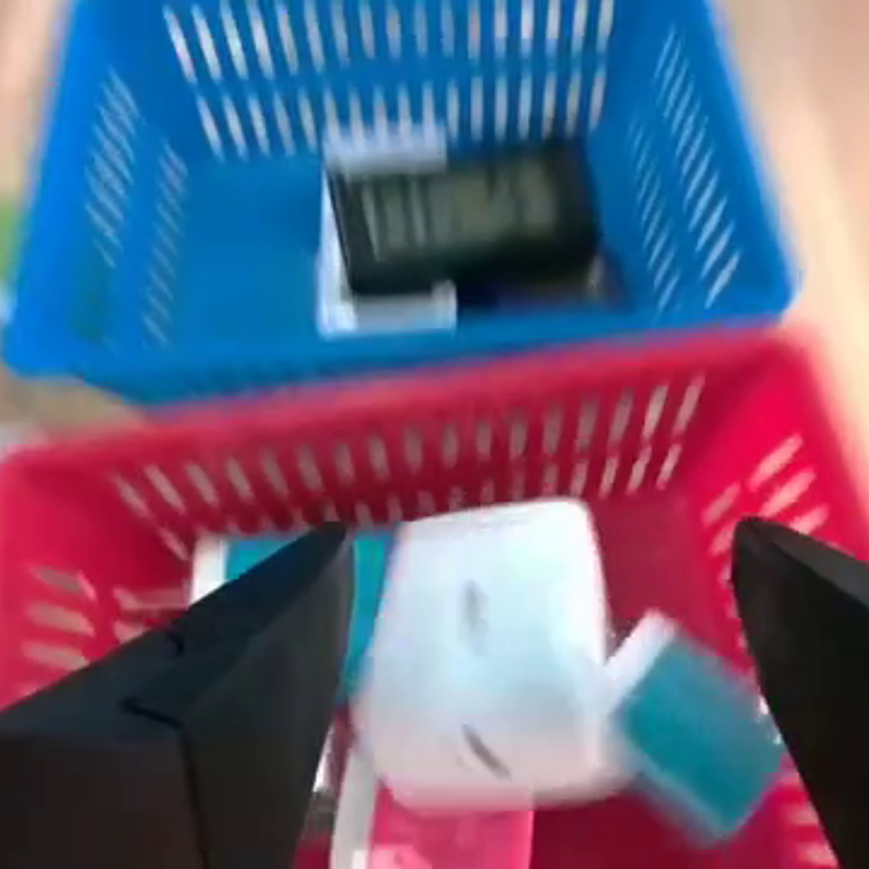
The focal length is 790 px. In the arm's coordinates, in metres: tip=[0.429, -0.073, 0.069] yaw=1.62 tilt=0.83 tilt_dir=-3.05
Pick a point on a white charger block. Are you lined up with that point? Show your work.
White charger block: at (481, 696)
Where the gripper would land if it went straight down: (555, 610)
Offset right in the picture ≈ -0.013 m
Offset up in the picture ≈ -0.013 m
Picture right, in the arm's axes = (cos(yaw), sin(yaw)) = (cos(1.62), sin(1.62)) = (-0.049, 0.999)
Picture up, in the arm's axes = (-sin(yaw), cos(yaw)) = (-0.999, -0.049)
Move = offset right * picture right + offset up * picture up = -0.013 * (-0.049, 0.999) + (-0.013) * (-0.999, -0.049) = (0.014, -0.012) m
Goal = tip + move = (0.429, -0.073) + (0.014, -0.012) = (0.443, -0.085) m
Distance to move = sqrt(0.014^2 + (-0.012)^2) = 0.018 m
Lined up (within 0.02 m)? 0.018 < 0.02, so yes
